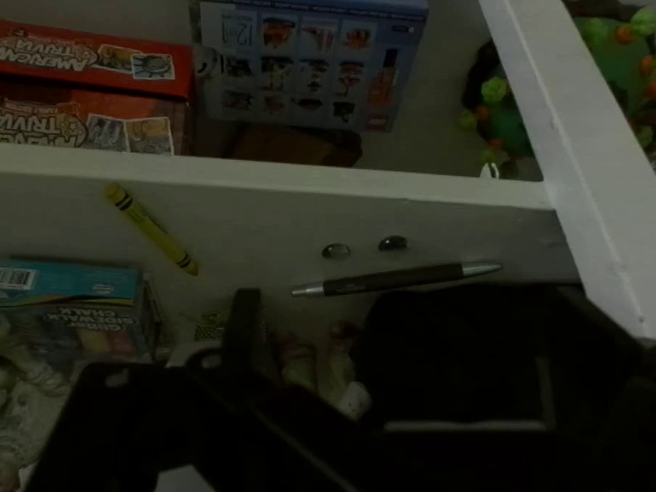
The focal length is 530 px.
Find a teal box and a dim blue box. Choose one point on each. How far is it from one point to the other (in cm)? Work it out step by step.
Teal box: pixel (74, 306), depth ≈ 32.1 cm
Dim blue box: pixel (313, 32), depth ≈ 45.0 cm
Offset across the image ≈ 25.9 cm
Depth offset = 45.0 - 32.1 = 12.9 cm
Total distance = √(offset across the image² + depth offset²) = √(25.9² + 12.9²) = 28.9 cm
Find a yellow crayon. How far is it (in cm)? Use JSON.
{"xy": [123, 201], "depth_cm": 28.1}
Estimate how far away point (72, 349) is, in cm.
37.1
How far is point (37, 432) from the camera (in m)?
0.40
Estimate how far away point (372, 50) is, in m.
0.47
